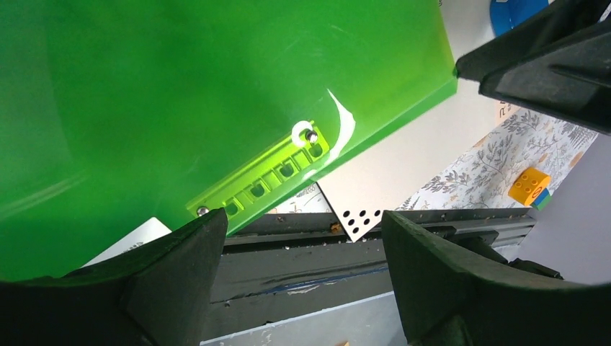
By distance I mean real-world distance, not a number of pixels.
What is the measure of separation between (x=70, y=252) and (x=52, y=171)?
2.33 inches

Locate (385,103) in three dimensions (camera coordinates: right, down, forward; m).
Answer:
(0.057, -0.053, 0.227)

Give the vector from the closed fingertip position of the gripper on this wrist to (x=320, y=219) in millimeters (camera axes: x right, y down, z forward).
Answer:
(17, 26, 174)

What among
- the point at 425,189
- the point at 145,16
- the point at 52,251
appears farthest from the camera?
the point at 425,189

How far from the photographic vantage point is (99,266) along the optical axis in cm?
7.7

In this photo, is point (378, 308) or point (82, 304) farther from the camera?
point (378, 308)

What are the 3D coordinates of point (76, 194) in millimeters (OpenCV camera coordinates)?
(-135, 10, 179)

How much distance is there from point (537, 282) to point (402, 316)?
6.3cm

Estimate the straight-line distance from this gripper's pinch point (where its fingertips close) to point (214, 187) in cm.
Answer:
8.3

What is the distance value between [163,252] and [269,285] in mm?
262

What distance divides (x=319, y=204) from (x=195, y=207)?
0.428 feet

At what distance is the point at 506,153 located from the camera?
462 millimetres

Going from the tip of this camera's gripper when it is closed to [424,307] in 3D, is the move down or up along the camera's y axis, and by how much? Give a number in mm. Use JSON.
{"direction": "down", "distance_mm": 21}

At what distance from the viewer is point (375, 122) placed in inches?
9.10

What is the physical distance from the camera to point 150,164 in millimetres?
191

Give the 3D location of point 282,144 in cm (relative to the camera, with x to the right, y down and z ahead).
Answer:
(-1.6, -2.2, 21.1)

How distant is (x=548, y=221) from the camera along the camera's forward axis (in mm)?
726

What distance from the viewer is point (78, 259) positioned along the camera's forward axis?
19.9cm

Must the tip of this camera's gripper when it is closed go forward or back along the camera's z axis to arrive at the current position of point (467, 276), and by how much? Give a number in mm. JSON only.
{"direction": "back", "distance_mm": 79}

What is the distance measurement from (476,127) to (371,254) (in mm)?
202

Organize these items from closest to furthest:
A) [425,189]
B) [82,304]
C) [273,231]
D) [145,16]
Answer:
[82,304] → [145,16] → [273,231] → [425,189]

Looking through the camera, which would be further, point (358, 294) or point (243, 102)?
point (358, 294)

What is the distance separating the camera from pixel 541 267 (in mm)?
475

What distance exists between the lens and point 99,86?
0.160 metres

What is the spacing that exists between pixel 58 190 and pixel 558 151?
2.378 feet

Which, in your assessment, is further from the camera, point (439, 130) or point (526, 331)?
point (439, 130)

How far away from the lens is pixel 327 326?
45.8cm
